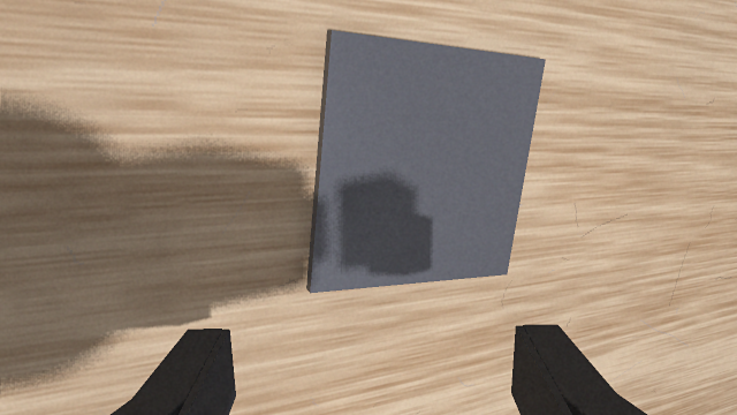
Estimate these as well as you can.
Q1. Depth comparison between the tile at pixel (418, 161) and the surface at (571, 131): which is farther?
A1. the surface at (571, 131)

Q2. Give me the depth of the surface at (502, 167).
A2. 18.4 cm

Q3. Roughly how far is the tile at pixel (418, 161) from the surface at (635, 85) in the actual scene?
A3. 9.9 cm

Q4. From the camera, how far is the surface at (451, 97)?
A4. 16.8 cm

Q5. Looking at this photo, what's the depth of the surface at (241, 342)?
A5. 16.3 cm

